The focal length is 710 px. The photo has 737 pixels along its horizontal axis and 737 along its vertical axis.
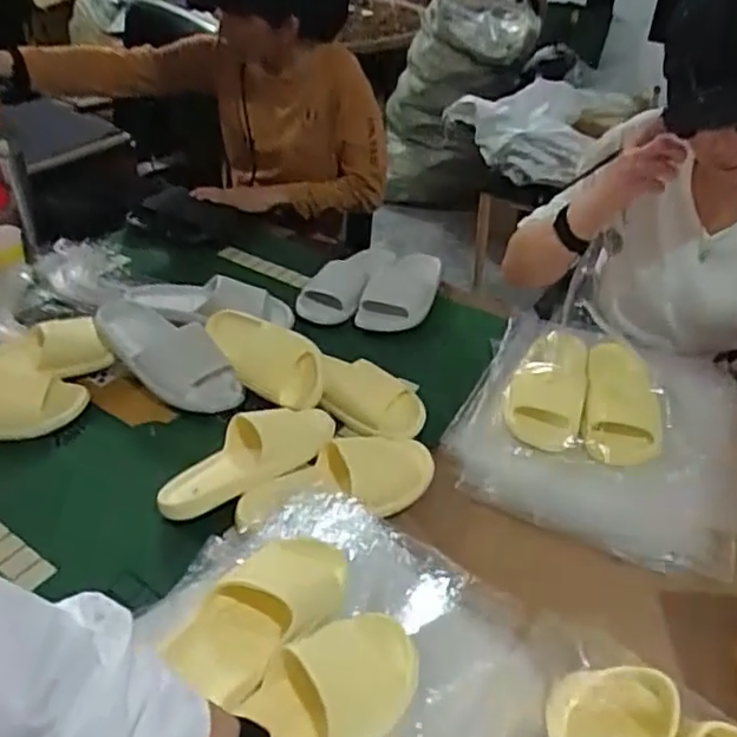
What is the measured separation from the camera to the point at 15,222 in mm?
1252

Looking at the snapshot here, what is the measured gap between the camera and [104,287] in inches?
46.02

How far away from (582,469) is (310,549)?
0.383 meters

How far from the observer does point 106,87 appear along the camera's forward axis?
1345 millimetres

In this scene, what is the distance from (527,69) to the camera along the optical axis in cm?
214.2

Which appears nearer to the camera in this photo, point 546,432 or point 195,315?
point 546,432

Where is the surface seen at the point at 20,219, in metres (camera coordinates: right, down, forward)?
(-0.614, -0.264, 1.249)

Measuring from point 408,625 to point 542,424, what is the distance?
0.361m

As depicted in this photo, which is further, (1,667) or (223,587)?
(223,587)

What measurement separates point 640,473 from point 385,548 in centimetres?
36.0

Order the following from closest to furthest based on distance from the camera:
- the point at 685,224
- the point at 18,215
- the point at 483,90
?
the point at 685,224, the point at 18,215, the point at 483,90

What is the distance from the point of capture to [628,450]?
2.973ft

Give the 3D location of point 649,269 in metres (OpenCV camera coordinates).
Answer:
(0.410, -0.144, 1.034)

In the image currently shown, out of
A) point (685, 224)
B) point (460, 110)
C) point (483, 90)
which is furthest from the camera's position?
point (483, 90)

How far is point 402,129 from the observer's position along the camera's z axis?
254.8 centimetres

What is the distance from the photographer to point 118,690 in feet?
1.192

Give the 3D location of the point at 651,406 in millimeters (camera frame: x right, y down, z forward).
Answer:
(362, 49, 905)

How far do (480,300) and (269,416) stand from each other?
1.536ft

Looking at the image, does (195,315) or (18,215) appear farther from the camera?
(18,215)

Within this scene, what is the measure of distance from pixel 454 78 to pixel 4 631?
2486 millimetres

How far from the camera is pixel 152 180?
1611mm

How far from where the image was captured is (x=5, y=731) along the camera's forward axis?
33.7 centimetres

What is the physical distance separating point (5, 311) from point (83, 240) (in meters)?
0.219
